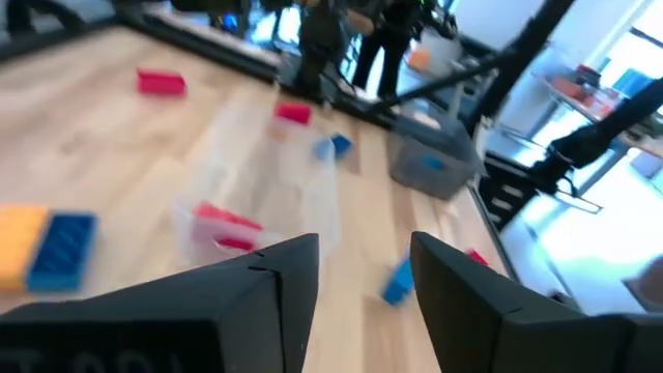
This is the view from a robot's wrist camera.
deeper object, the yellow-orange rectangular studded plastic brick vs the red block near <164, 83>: the red block
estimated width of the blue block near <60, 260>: 3.4 cm
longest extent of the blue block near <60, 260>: 6.5 cm
